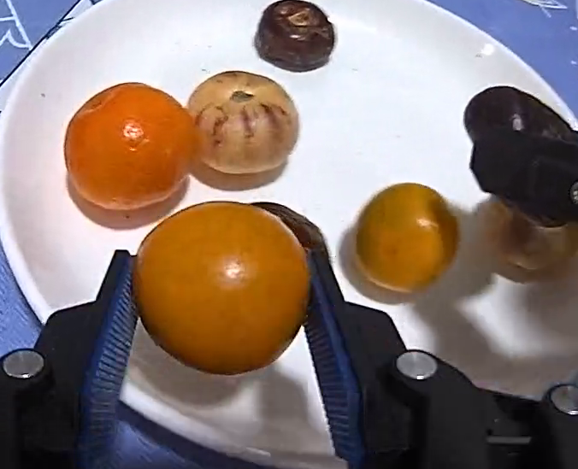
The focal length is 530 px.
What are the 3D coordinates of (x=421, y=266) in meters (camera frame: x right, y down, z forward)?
(0.044, 0.011, 0.171)

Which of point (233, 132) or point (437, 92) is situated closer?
point (233, 132)

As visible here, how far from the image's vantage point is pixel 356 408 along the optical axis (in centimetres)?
7.9

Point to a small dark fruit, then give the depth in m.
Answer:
(295, 36), 0.244 m

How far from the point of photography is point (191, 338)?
0.102 m

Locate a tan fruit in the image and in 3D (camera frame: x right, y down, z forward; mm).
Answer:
[244, 121], at (-16, -40, 184)

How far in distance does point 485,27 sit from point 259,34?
181 millimetres

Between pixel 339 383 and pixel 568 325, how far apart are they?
12.6cm

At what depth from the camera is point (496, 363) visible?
0.572ft

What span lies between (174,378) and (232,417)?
0.071 ft

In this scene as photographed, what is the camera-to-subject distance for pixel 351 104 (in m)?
0.251

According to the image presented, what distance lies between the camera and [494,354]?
0.178m

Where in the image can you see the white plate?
(398,10)

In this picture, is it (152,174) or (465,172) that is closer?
(152,174)

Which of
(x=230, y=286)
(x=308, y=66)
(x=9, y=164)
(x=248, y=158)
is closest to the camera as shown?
(x=230, y=286)

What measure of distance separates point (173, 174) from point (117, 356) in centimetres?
8.8

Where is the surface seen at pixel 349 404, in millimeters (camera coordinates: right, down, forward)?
(10, 27, 81)

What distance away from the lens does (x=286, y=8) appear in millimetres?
249

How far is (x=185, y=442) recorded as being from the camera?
0.510ft

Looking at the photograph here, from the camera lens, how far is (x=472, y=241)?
0.698ft
